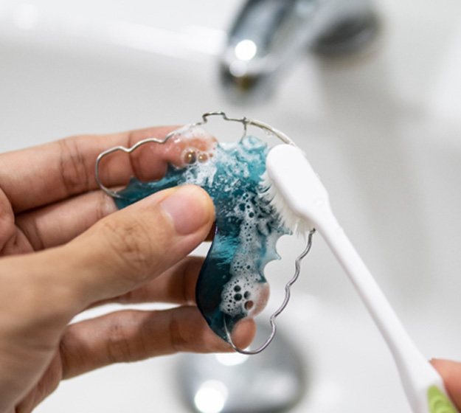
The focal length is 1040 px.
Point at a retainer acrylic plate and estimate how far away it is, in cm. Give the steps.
Location: (233, 214)
Edge pixels: (195, 123), (264, 346)
Apparent size = sqrt((264 - 195)^2 + (346 - 123)^2) = 233 px
Actual size: about 6.4 cm
Depth = focal length * actual size / apparent size = 1040 * 6.4 / 233 = 28.6 cm
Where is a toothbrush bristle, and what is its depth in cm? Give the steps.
Location: (282, 207)
Edge pixels: (262, 175), (303, 234)
Apparent size = sqrt((303 - 262)^2 + (234 - 175)^2) = 72 px
Actual size: about 1.9 cm
Depth = focal length * actual size / apparent size = 1040 * 1.9 / 72 = 27.4 cm
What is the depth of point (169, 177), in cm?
29.5
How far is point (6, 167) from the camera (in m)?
0.31
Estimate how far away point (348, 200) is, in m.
0.36
